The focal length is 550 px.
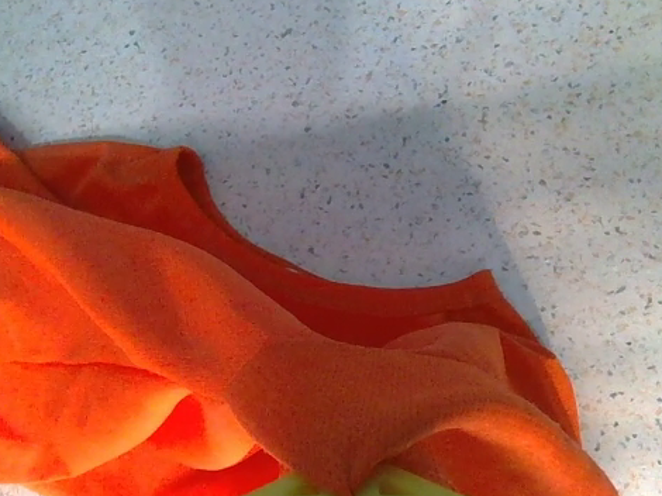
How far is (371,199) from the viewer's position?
0.29 m

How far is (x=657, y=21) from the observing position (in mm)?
259

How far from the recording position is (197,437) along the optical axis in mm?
272

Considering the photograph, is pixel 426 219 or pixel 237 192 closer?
pixel 426 219

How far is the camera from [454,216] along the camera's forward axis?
0.27m

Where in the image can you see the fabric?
(103, 323)

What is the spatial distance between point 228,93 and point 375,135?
95 mm

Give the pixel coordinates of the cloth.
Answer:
(342, 407)

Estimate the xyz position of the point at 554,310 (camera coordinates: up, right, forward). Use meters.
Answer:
(-0.029, 0.103, 0.250)

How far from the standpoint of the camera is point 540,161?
10.41 inches

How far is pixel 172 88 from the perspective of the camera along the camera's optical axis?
34.2 centimetres

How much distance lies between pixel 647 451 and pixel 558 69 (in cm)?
18.1

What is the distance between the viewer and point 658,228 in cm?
24.2

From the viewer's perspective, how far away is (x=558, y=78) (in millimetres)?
269

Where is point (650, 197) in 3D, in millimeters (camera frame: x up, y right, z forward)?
(23, 144, 246)

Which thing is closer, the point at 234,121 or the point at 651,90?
the point at 651,90

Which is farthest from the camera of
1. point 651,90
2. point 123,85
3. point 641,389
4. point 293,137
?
point 123,85

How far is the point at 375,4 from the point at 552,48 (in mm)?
98
